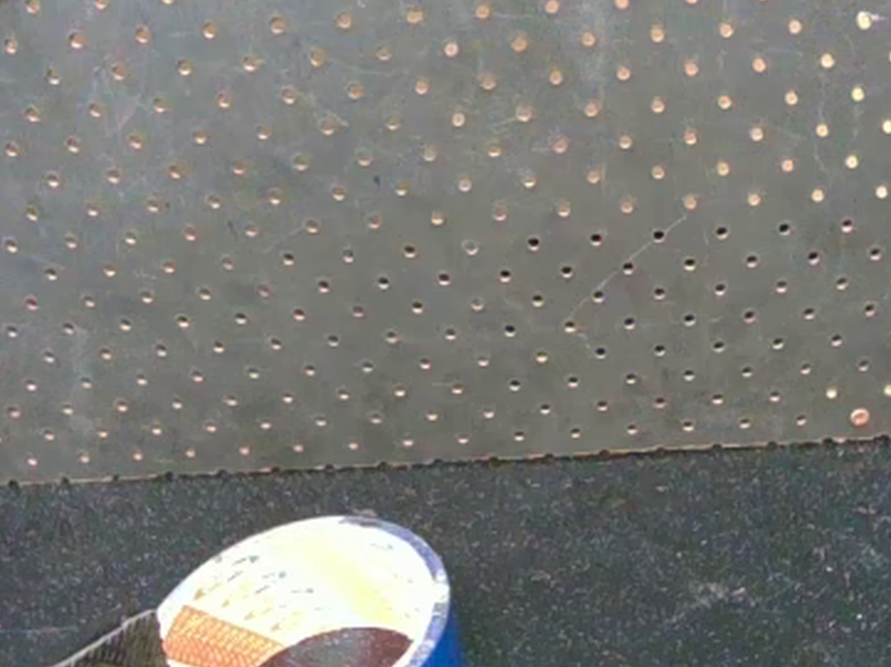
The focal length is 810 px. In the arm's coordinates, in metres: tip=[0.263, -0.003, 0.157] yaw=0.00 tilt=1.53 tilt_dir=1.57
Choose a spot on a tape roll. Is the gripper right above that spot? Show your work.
Tape roll: pixel (339, 581)
Spot straight below the gripper: below the image
Gap right in the image ≈ -0.083 m
Gap up in the image ≈ 0.132 m
Image right, in the arm's axes = (cos(yaw), sin(yaw)) = (cos(0.00), sin(0.00)) = (1.000, 0.000)
Image up, in the arm's axes = (-sin(yaw), cos(yaw)) = (0.000, 1.000)
Move = gap right · image right + gap up · image up = -0.083 · (1.000, 0.000) + 0.132 · (0.000, 1.000) = (-0.083, 0.132) m
New position = tip + move = (0.263, -0.003) + (-0.083, 0.132) = (0.180, 0.129) m
Distance to move = √((-0.083)² + 0.132²) = 0.156 m
Lined up (within 0.02 m)? 0.156 ≥ 0.02, so no
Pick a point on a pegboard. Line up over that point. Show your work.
Pegboard: pixel (272, 198)
Spot straight below the gripper: below the image
Gap right in the image ≈ -0.118 m
Gap up in the image ≈ 0.246 m
Image right, in the arm's axes = (cos(yaw), sin(yaw)) = (cos(0.00), sin(0.00)) = (1.000, 0.000)
Image up, in the arm's axes = (-sin(yaw), cos(yaw)) = (0.000, 1.000)
Move = gap right · image right + gap up · image up = -0.118 · (1.000, 0.000) + 0.246 · (0.000, 1.000) = (-0.118, 0.246) m
New position = tip + move = (0.263, -0.003) + (-0.118, 0.246) = (0.145, 0.243) m
Distance to move = √((-0.118)² + 0.246²) = 0.273 m
Lined up before moving (within 0.02 m)? 0.273 ≥ 0.02, so no
